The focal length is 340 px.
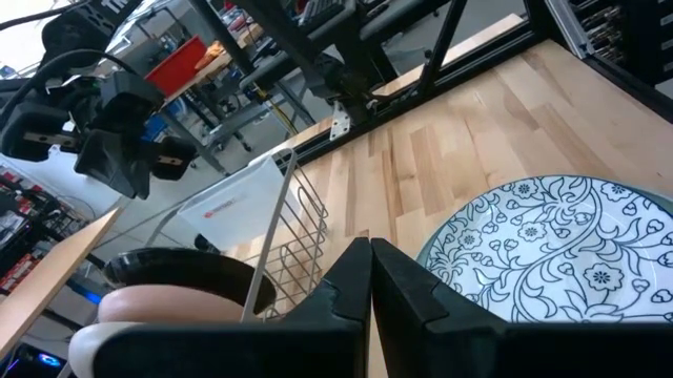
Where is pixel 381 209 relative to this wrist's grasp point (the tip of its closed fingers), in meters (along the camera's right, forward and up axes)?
(0.053, 0.414, -0.007)

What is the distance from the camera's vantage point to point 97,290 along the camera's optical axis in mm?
2018

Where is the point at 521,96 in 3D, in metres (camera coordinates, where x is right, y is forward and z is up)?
(0.278, 0.518, 0.148)

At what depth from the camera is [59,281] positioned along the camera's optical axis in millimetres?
1642

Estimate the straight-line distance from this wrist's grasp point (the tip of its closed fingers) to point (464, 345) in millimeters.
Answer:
64

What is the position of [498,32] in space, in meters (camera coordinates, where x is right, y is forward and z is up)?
(0.318, 0.675, 0.321)

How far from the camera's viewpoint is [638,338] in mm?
35

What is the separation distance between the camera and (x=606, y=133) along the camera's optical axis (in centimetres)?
38.7

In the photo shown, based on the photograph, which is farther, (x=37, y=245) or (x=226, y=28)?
(x=37, y=245)

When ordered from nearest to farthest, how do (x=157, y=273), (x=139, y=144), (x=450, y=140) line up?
(x=157, y=273)
(x=139, y=144)
(x=450, y=140)

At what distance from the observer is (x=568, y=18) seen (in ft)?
1.662

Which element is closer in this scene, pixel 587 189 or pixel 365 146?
pixel 587 189

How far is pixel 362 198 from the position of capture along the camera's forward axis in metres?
0.567

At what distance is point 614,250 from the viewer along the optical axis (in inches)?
11.34

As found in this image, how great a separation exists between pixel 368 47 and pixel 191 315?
969mm

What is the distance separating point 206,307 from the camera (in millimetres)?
343

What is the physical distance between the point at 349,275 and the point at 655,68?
2.650 feet

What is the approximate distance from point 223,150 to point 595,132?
384.5 centimetres

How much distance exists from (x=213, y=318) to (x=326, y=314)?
326 mm

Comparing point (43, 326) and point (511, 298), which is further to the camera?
point (43, 326)

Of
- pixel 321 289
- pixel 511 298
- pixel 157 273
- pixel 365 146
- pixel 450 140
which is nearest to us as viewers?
pixel 321 289

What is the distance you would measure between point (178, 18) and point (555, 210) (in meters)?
4.248

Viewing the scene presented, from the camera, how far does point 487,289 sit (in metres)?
0.331

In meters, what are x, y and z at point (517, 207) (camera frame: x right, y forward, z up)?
(0.195, 0.370, -0.016)

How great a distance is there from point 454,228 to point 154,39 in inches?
158.59

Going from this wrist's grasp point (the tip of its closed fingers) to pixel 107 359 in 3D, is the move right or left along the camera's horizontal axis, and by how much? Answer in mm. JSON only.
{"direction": "left", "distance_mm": 34}

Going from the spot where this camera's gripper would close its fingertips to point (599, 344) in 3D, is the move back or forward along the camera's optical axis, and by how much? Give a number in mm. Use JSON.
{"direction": "back", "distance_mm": 74}
